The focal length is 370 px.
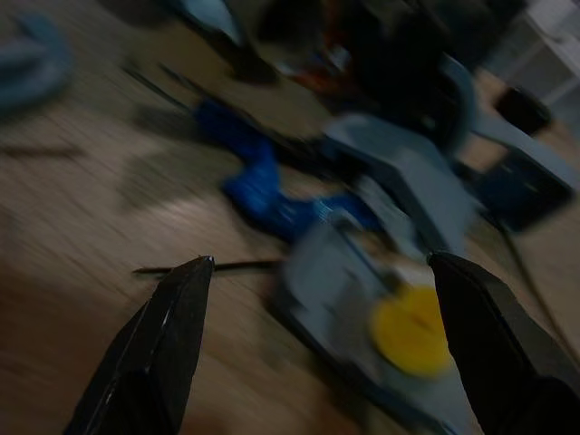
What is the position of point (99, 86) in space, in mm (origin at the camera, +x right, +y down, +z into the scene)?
(-80, -53, 155)

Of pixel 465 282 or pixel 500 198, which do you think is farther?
pixel 500 198

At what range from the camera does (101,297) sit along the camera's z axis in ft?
0.359

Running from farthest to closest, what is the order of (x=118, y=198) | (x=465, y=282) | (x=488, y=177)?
(x=488, y=177) → (x=118, y=198) → (x=465, y=282)

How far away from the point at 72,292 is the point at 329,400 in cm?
9.0

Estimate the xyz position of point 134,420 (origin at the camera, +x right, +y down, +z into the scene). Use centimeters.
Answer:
(-2.8, 3.8, 6.7)

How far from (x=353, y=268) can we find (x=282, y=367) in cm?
4.6

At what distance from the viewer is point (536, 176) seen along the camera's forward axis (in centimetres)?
24.4

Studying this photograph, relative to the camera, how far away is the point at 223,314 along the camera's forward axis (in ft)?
0.406

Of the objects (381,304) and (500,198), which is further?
(500,198)

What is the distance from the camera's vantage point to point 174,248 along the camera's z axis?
0.130m

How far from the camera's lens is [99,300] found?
0.357ft

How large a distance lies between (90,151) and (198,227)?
0.157ft

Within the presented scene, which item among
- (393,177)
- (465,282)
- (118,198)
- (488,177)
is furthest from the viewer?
(488,177)

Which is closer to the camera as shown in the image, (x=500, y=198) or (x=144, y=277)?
(x=144, y=277)

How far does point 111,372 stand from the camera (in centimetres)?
6.6

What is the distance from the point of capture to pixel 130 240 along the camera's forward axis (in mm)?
123

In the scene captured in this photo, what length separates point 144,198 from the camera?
135 mm

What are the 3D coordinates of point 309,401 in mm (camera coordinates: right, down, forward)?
(6, 63, 122)

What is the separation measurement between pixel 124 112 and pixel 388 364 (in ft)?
0.459

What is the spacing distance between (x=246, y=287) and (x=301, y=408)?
44 millimetres

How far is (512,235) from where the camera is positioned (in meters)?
0.262

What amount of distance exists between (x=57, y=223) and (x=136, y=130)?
2.03 inches
